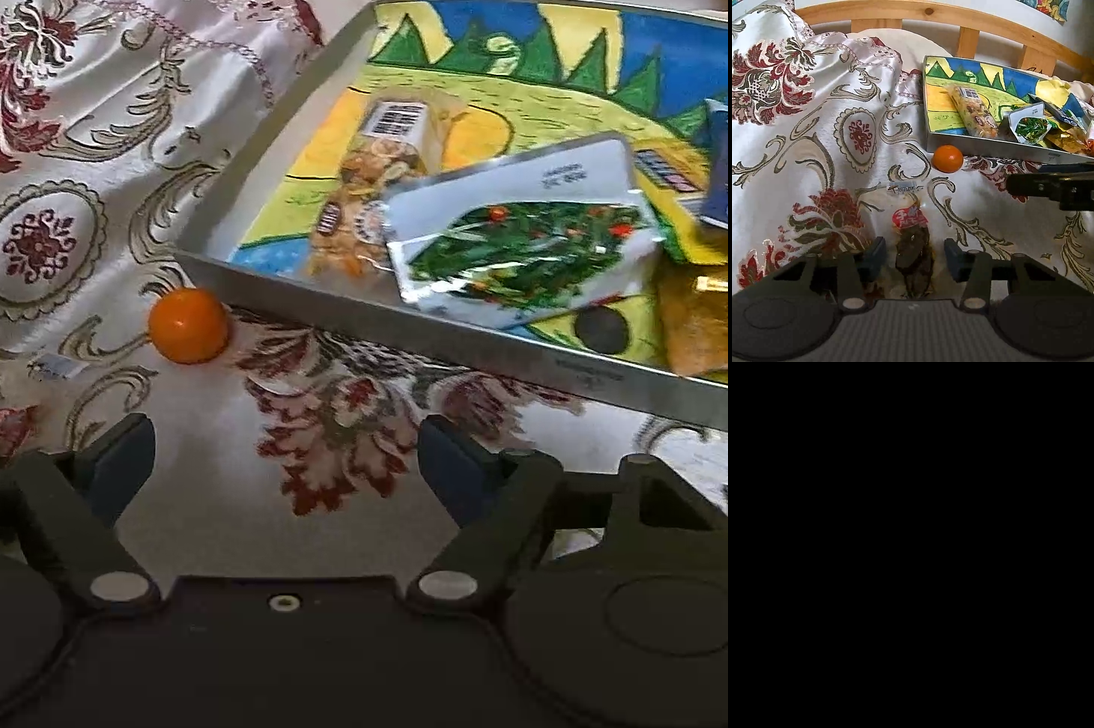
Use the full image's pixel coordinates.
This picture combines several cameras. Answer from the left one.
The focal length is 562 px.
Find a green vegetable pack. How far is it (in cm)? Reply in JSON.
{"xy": [519, 239], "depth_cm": 18.2}
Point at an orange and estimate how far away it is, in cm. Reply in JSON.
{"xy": [189, 327], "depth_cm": 22.6}
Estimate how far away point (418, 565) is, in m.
0.149
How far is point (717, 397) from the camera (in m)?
0.135
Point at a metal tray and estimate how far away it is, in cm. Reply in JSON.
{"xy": [354, 325], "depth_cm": 21.1}
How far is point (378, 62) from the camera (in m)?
0.358
